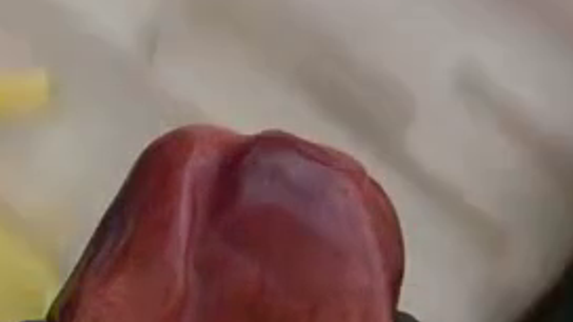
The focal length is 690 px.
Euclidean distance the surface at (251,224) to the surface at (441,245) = 24.7 centimeters
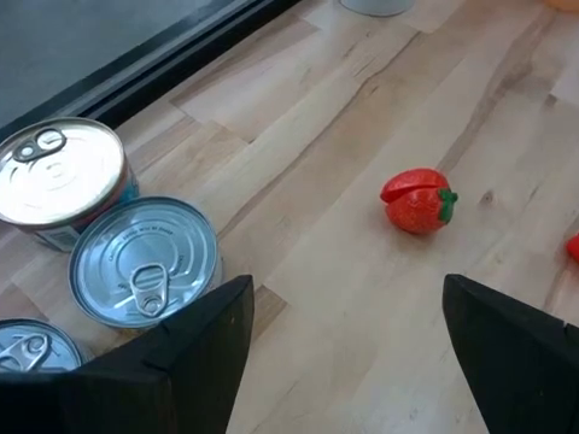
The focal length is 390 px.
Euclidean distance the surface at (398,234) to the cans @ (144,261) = 17.2 centimeters
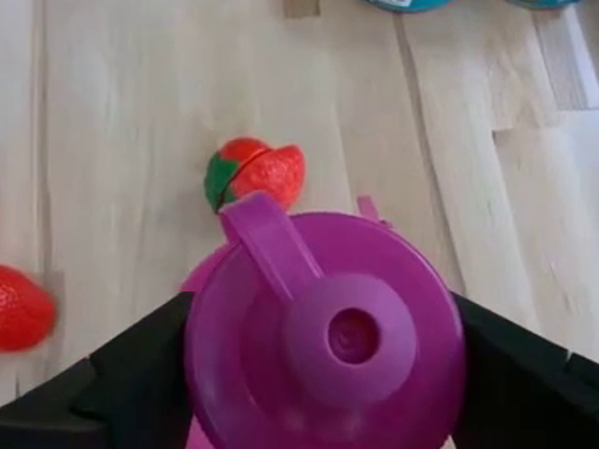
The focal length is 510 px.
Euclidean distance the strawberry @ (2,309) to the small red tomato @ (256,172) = 12.9 centimeters
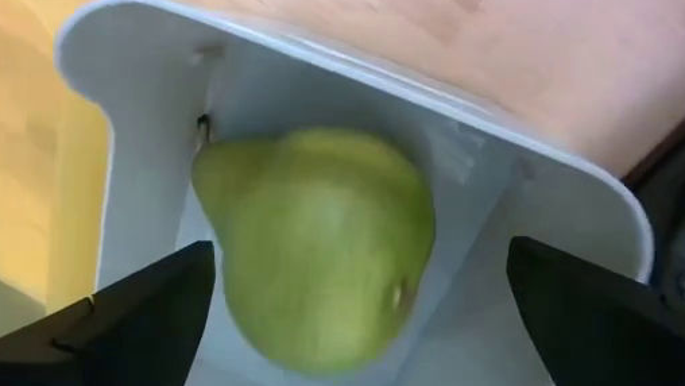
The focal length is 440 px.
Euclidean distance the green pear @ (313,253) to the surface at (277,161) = 3.2 centimeters
